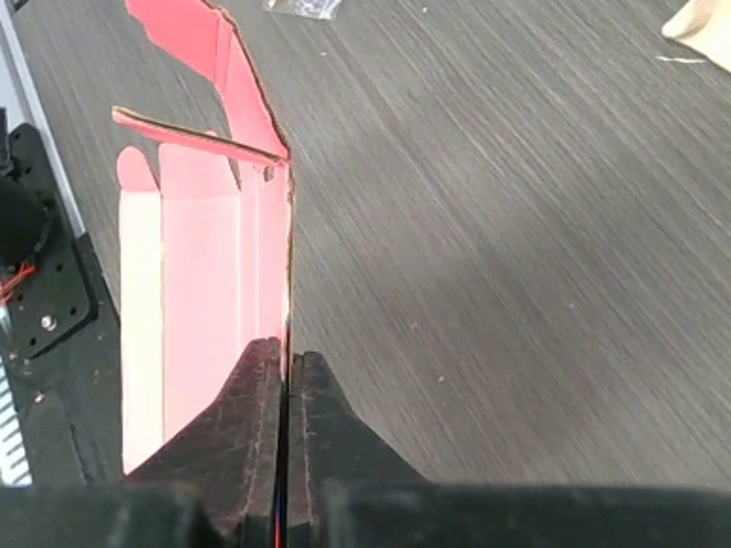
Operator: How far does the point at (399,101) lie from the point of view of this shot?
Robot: 46.7 centimeters.
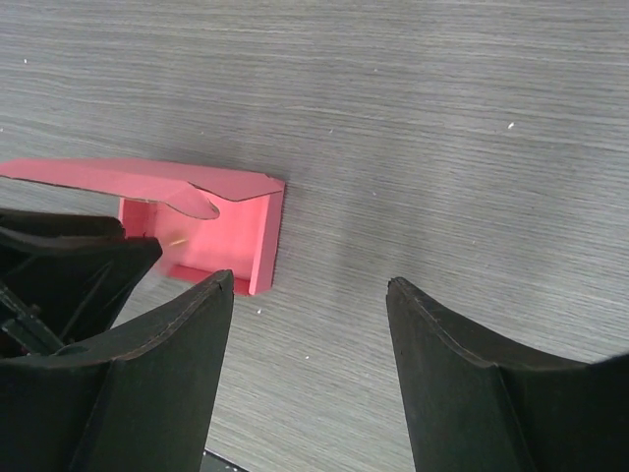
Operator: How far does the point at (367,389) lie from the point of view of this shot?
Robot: 26.5 centimeters.
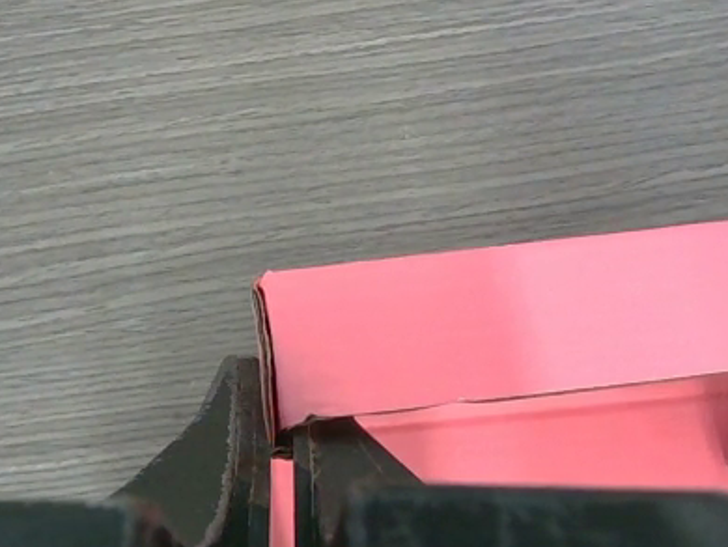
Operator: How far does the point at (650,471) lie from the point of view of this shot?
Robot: 18.0 centimeters.
